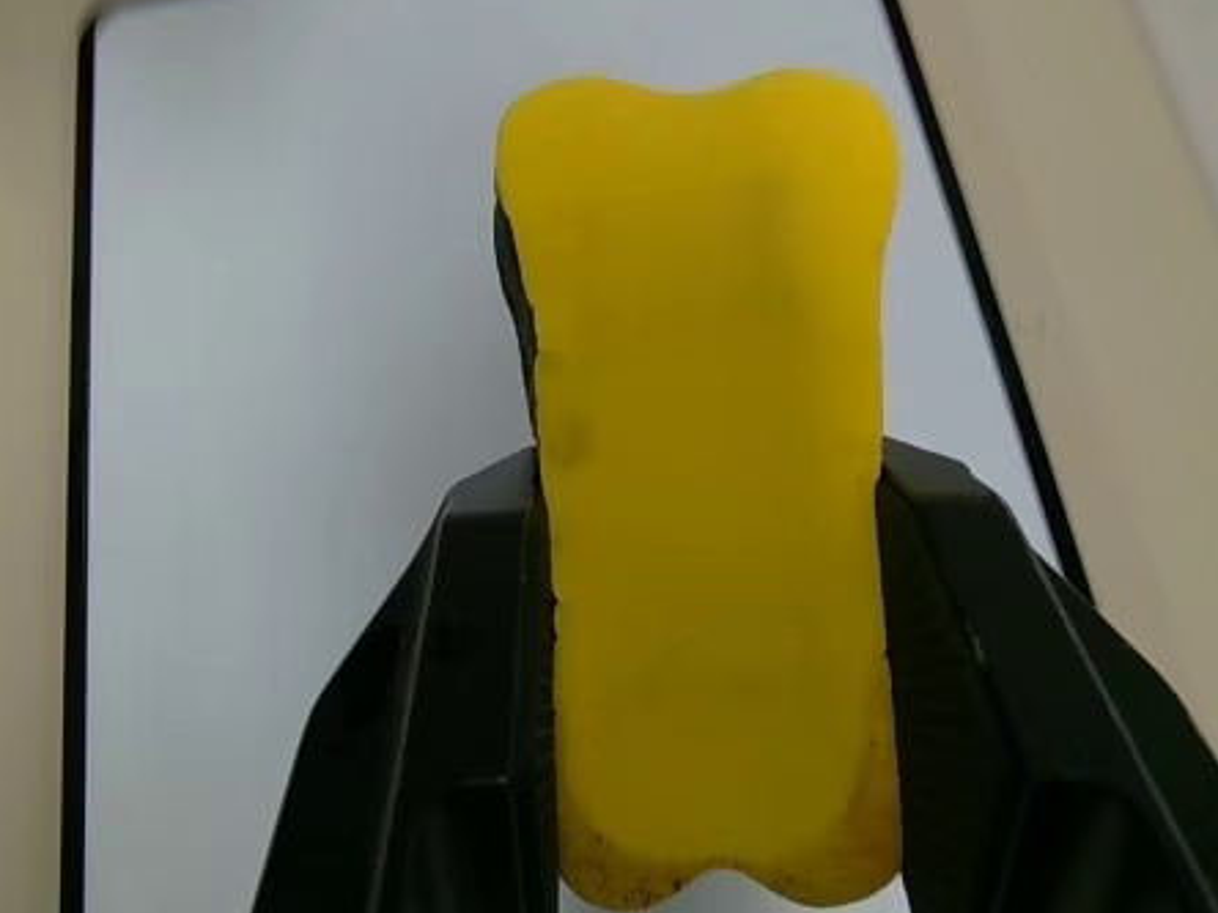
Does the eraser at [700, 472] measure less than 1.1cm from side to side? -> No.
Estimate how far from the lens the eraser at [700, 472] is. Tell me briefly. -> The camera sees the eraser at [700, 472] at a depth of 8.3cm.
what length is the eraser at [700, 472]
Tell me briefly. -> The real-world length of the eraser at [700, 472] comes to approximately 6.1cm.
